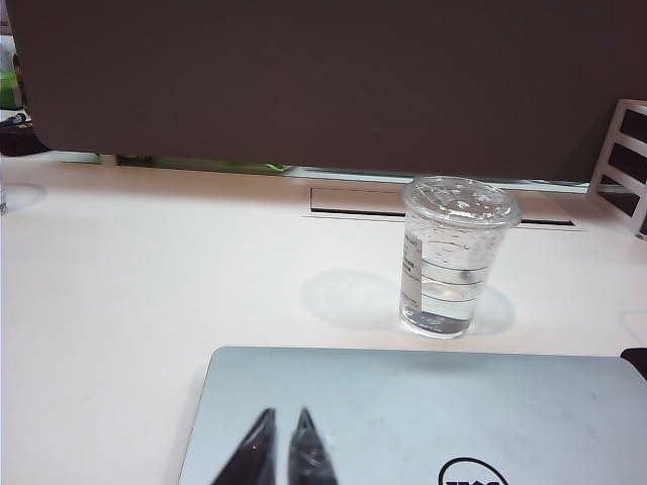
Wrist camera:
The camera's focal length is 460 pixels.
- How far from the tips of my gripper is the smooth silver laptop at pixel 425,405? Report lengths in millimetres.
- The straight-line distance between the gripper tips and the smooth silver laptop at pixel 425,405 is 227 mm.
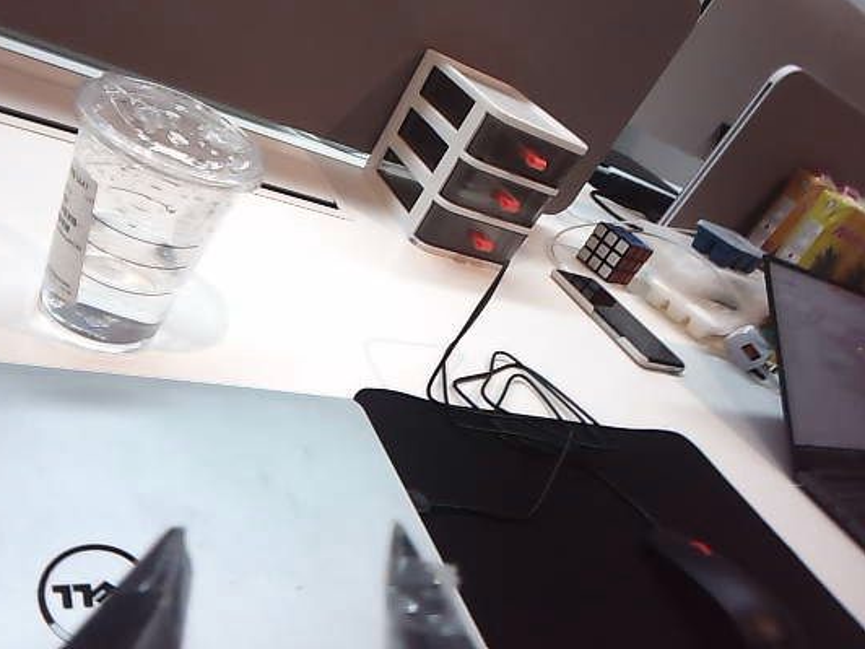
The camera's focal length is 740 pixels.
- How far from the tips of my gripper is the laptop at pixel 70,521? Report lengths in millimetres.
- The straight-line distance between the gripper tips and the laptop at pixel 70,521 is 206 mm.
